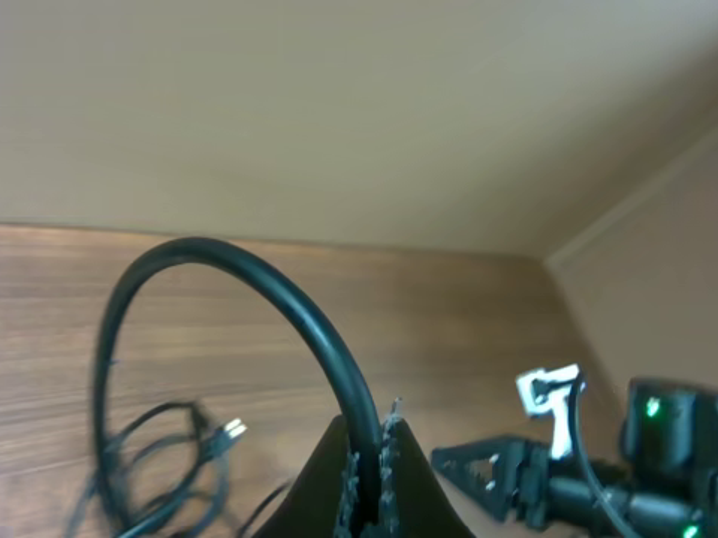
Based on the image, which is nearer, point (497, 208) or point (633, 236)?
point (497, 208)

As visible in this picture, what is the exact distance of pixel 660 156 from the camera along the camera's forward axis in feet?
2.806

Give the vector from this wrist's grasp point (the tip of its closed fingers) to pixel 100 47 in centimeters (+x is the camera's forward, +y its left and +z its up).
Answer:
(33.4, 22.8, 22.9)

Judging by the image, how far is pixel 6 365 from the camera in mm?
483

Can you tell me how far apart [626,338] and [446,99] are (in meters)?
0.620

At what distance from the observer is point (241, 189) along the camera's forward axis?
0.627m

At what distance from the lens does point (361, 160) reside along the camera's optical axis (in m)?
0.646

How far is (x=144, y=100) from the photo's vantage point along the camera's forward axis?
1.591 feet

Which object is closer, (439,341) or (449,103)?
(449,103)

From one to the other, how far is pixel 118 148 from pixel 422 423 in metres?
0.508

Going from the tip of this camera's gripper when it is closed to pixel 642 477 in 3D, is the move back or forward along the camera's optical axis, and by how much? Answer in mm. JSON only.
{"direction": "forward", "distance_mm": 258}

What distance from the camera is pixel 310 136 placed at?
0.586m

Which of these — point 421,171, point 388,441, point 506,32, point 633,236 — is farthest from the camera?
point 633,236

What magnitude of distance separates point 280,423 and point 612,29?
2.033 ft

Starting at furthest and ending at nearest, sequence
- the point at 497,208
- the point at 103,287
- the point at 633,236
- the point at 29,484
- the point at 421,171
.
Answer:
1. the point at 633,236
2. the point at 497,208
3. the point at 421,171
4. the point at 103,287
5. the point at 29,484

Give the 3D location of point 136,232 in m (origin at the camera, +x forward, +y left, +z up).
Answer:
(0.634, 0.287, 0.047)

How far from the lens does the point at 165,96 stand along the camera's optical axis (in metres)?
0.487

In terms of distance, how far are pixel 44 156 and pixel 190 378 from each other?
28.1 cm

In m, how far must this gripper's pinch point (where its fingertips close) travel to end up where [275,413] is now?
0.516

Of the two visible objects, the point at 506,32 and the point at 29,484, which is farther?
the point at 506,32

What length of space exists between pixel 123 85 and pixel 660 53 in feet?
2.159

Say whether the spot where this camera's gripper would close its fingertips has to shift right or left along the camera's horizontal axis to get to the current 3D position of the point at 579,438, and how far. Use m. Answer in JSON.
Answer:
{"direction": "right", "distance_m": 0.176}

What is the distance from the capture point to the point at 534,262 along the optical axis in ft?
3.412

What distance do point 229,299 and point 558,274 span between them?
728 mm

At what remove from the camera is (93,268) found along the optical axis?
1.905 feet

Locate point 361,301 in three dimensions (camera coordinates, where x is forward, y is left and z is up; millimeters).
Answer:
(745, -4, -49)

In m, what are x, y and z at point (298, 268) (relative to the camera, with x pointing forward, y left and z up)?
(0.725, 0.089, 0.001)
